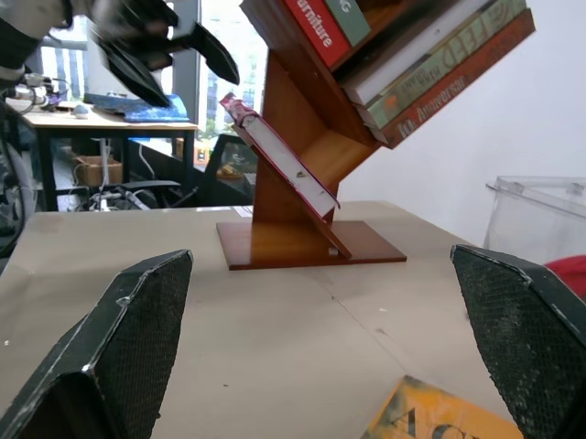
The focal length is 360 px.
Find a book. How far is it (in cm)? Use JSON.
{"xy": [278, 151], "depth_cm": 46.9}
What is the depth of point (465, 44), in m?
0.47
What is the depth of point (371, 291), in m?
0.48
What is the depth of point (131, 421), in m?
0.07
